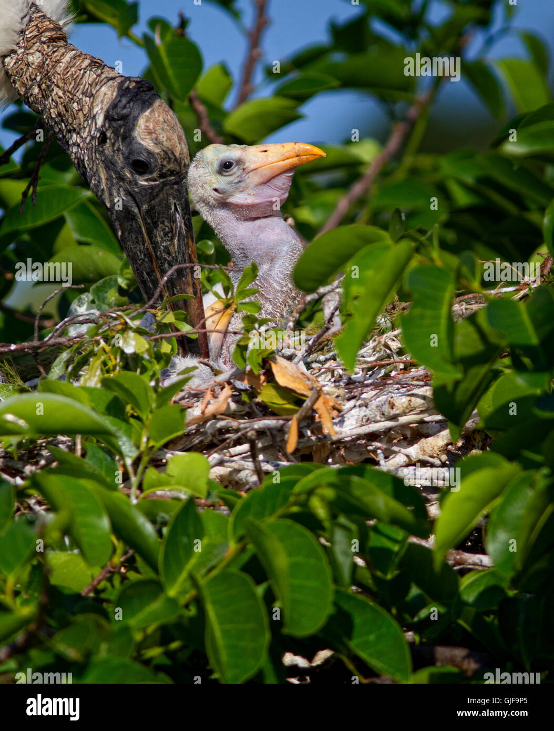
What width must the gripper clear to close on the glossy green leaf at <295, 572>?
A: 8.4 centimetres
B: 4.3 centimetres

B

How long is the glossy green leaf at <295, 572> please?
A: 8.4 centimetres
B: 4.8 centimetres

A

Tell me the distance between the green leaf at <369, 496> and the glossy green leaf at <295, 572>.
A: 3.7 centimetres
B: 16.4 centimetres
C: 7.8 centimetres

C

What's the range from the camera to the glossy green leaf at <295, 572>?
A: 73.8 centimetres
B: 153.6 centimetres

A

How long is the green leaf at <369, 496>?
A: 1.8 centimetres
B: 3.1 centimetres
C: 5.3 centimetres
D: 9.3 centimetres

D

